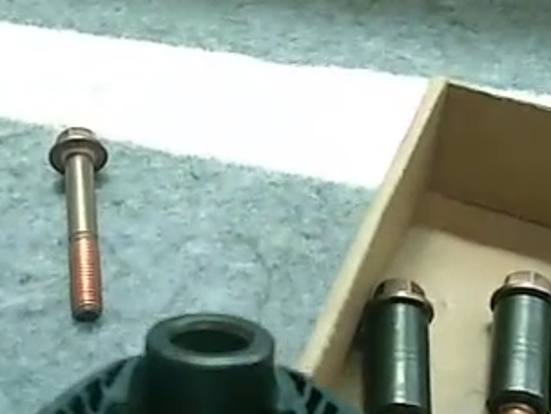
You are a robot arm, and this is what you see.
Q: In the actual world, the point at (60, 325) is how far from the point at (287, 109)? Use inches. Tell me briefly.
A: The distance of the point at (60, 325) from the point at (287, 109) is about 5.1 in.
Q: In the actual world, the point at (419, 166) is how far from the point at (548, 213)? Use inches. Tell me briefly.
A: The distance of the point at (419, 166) from the point at (548, 213) is about 2.2 in.
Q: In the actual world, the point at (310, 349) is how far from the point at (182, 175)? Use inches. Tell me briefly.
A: The distance of the point at (310, 349) from the point at (182, 175) is about 4.9 in.
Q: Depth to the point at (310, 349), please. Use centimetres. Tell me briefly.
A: Measured from the camera, the point at (310, 349) is 18.9 cm away.
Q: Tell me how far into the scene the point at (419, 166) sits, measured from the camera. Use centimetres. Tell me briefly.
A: Relative to the camera, the point at (419, 166) sits at a depth of 26.0 cm.
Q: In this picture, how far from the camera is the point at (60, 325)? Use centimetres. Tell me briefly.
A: Relative to the camera, the point at (60, 325) sits at a depth of 25.1 cm.
